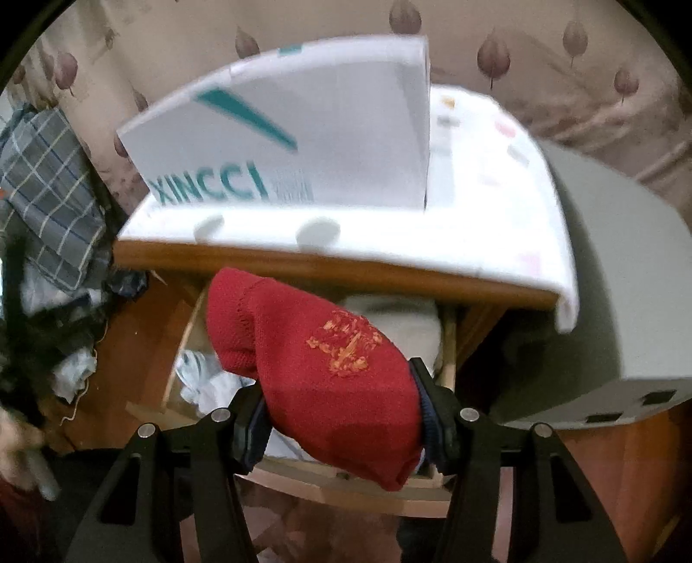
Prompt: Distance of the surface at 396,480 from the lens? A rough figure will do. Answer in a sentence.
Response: It's 0.09m away.

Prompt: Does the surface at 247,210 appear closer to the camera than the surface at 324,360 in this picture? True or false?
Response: False.

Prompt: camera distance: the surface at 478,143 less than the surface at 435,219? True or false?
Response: False.

